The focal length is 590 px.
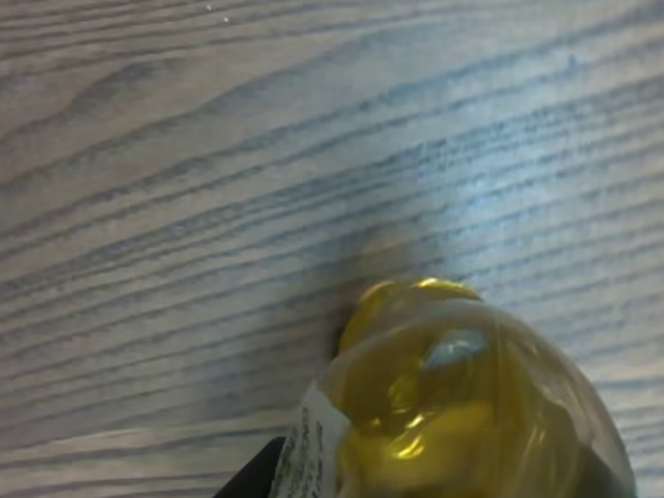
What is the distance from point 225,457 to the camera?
0.649 ft

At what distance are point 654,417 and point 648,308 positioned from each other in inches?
1.46

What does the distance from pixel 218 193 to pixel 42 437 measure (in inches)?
3.91

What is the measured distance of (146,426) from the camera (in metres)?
0.201

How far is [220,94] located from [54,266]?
0.078 metres

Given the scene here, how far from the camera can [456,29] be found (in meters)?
0.190

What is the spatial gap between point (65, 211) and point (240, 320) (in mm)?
67

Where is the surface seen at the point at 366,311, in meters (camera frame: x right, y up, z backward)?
(0.011, -0.020, -0.187)

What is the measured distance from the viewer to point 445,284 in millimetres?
185

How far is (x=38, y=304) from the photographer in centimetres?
20.6

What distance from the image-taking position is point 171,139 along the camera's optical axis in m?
0.201

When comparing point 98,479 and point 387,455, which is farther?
point 98,479

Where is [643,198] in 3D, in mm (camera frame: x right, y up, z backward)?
(103, 17, -182)

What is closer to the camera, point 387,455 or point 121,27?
point 387,455

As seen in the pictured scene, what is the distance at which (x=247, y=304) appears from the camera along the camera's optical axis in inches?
7.76

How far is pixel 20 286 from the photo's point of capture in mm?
206

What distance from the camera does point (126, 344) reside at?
202mm

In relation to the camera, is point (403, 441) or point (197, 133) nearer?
point (403, 441)

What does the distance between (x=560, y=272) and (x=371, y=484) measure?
0.136 meters

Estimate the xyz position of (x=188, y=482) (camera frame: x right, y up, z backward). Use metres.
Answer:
(-0.047, -0.077, -0.199)

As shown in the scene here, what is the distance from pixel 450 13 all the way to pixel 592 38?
0.157 feet
